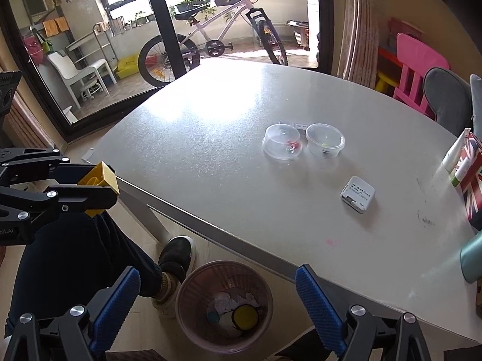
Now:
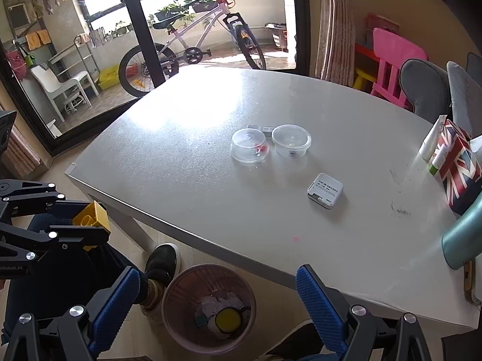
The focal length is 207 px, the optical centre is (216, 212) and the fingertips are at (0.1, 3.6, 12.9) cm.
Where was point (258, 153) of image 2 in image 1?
[292, 150]
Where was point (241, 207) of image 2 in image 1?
[275, 205]
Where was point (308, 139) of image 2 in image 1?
[342, 140]
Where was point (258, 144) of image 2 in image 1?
[292, 141]
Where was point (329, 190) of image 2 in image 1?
[362, 194]
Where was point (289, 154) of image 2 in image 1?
[322, 153]
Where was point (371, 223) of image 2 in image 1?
[399, 231]
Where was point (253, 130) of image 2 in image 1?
[287, 126]
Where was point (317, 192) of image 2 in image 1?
[350, 195]
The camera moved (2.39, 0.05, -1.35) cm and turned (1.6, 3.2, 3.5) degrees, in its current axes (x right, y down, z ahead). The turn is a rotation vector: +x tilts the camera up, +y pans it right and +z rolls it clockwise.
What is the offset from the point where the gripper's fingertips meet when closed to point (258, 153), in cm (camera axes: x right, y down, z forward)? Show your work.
Match in image 1: (292, 150)
Lens distortion: too large to triangulate
Depth by eye ≈ 28.9 cm
Right of the camera ≈ 6.2 cm
Down from the camera ≈ -8.6 cm
Offset = (right, down, depth) - fingertips = (6.2, -8.6, 28.9) - (0.1, 3.6, 12.9) = (6.1, -12.2, 16.0) cm
Between the fingers? no
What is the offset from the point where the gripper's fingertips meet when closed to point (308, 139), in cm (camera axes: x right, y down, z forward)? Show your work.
Match in image 1: (342, 140)
Lens distortion: too large to triangulate
Depth by eye ≈ 26.8 cm
Right of the camera ≈ 13.5 cm
Down from the camera ≈ -10.7 cm
Offset = (right, down, depth) - fingertips = (13.5, -10.7, 26.8) - (0.1, 3.6, 12.9) = (13.4, -14.3, 13.9) cm
Between the fingers? no
